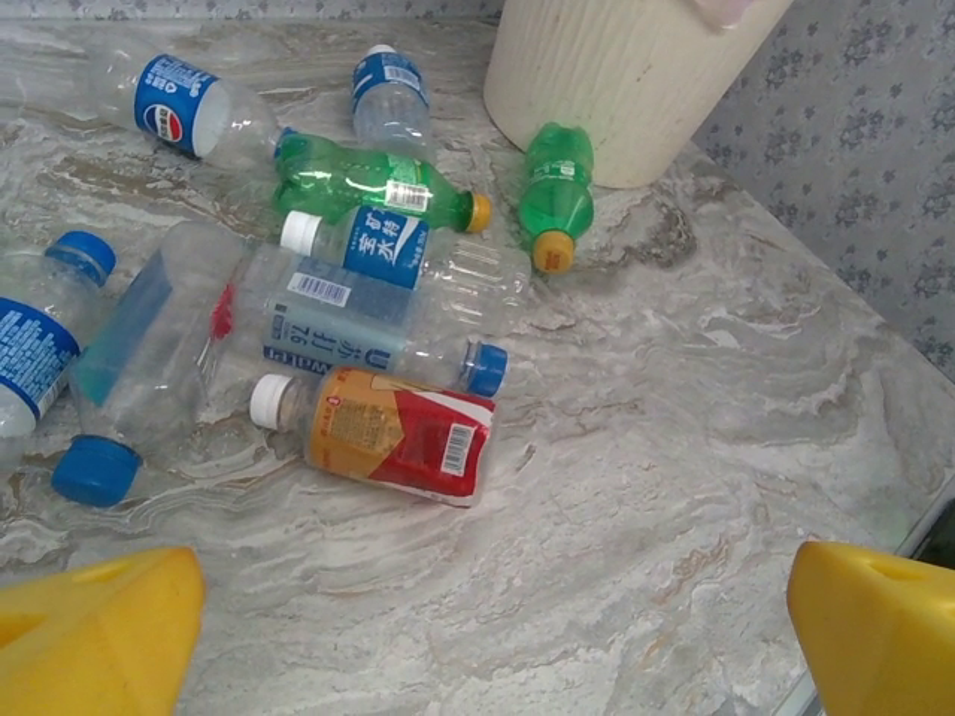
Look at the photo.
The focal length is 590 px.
Trimming a strip off just one side edge, which side, right or left, would you crop to cut out the white cap at pixel (270, 388) but keep the green bottle at pixel (555, 212)? left
To move the green bottle at pixel (555, 212) onto the spot of the white cap at pixel (270, 388) by the shortest path, which way does it go in the image, left or right? left
After a quarter turn clockwise of the image, which of the white cap at pixel (270, 388) or the green bottle at pixel (555, 212) lies closer to the right edge? the green bottle
